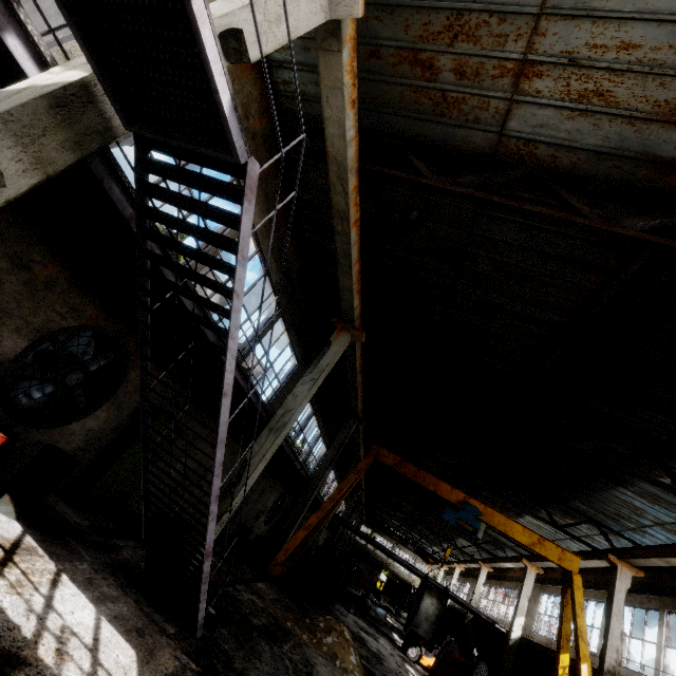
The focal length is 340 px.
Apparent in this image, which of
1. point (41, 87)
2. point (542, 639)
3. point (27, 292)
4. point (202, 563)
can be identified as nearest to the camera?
point (41, 87)

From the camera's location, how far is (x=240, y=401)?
1031cm

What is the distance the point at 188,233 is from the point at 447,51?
5.93 meters

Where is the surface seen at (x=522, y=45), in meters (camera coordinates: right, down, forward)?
(2.93, -4.65, 5.38)

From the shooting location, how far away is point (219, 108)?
216 centimetres

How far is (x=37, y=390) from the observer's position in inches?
246

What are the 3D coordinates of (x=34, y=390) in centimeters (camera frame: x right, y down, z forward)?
(-558, 96, 621)

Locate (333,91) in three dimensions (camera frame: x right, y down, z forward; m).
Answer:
(-0.08, -4.12, 5.64)

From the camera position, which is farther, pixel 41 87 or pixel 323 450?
pixel 323 450

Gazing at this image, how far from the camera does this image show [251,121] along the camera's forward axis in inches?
312

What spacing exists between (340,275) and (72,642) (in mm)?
8140

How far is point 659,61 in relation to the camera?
4793mm

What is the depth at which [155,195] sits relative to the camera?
313cm

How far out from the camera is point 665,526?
13242 millimetres

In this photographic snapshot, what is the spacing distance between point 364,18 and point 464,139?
9.28 ft

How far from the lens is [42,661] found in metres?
3.31

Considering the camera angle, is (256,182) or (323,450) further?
(323,450)

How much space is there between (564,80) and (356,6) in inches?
139

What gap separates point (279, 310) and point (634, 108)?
400 inches

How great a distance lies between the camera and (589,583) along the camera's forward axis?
19703 millimetres

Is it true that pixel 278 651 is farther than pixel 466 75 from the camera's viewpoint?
Yes

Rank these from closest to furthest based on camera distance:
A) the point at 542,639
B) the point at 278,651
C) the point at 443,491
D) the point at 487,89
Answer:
the point at 487,89
the point at 278,651
the point at 443,491
the point at 542,639

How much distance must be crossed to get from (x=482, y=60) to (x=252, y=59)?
13.8 ft
